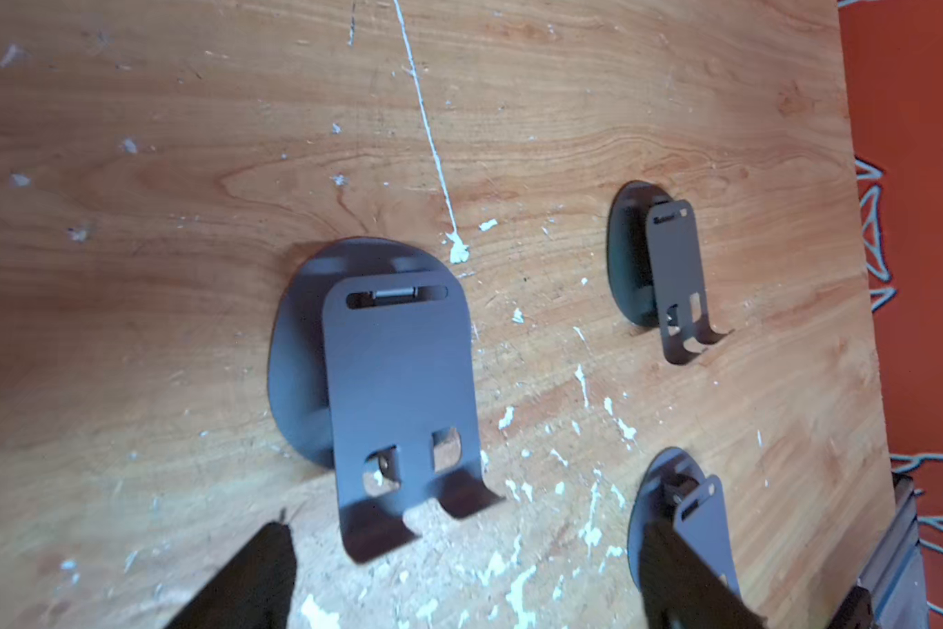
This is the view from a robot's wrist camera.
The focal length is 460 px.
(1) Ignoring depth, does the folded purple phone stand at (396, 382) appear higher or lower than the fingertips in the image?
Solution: Higher.
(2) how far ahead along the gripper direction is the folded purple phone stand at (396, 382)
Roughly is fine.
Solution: 0.07 m.
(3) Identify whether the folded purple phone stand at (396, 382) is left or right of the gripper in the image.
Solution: Left.
